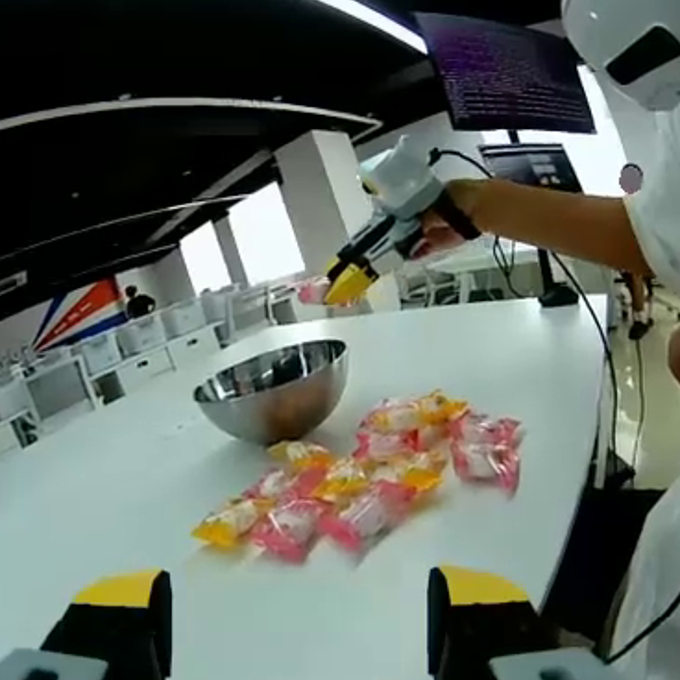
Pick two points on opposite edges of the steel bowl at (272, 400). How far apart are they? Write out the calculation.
Actual size ≈ 16.2 cm
Opposite edges: (206, 416), (346, 376)
Size in the image = √((346 − 206)² + (416 − 376)²) = 146 px
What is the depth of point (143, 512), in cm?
40.3
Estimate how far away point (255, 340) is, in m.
1.38
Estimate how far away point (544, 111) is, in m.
0.71
